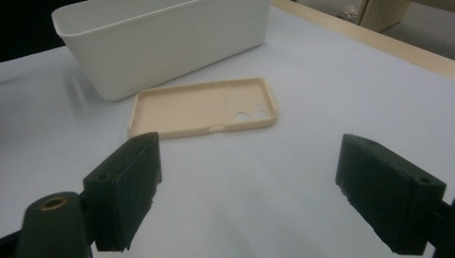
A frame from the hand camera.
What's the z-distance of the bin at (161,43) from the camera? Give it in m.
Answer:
The bin at (161,43) sits about 0.281m away.
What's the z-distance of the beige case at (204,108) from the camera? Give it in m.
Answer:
The beige case at (204,108) sits about 0.284m away.
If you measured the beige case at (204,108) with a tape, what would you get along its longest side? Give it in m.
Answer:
It's about 0.171m long.
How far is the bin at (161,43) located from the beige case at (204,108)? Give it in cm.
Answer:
Around 9.4cm.
